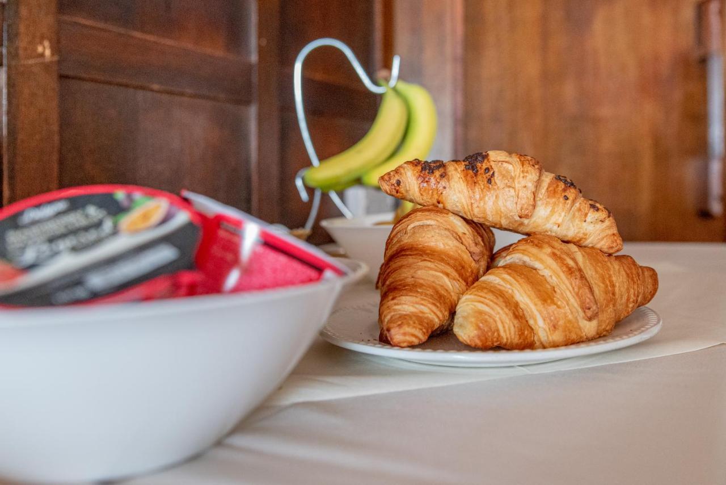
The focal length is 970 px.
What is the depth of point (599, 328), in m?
0.552
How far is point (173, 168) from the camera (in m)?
1.081
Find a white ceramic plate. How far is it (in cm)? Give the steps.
Pixel: (458, 354)
Opposite edges: (321, 334), (655, 334)
Size in pixels = 655 − 321 = 334 px
Actual size ≈ 18.9 cm
Distance = focal length × actual size / size in pixels = 970 × 18.9 / 334 = 54.9 cm
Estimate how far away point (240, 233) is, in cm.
41.9
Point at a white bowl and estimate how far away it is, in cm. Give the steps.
Pixel: (375, 237)
Opposite edges: (330, 235), (520, 238)
Size in pixels = √((520 − 330)² + (238 − 235)²) = 190 px
Actual size ≈ 15.0 cm
Distance = focal length × actual size / size in pixels = 970 × 15.0 / 190 = 76.6 cm
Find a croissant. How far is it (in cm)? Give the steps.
Pixel: (507, 196)
Opposite edges: (380, 176), (616, 227)
Size in pixels = √((616 − 380)² + (227 − 176)²) = 241 px
Actual size ≈ 14.5 cm
Distance = focal length × actual size / size in pixels = 970 × 14.5 / 241 = 58.4 cm
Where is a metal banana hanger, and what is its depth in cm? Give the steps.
Pixel: (304, 122)
Opposite edges: (305, 228), (343, 44)
Size in pixels = √((343 − 305)² + (228 − 44)²) = 188 px
Actual size ≈ 21.2 cm
Distance = focal length × actual size / size in pixels = 970 × 21.2 / 188 = 109.4 cm
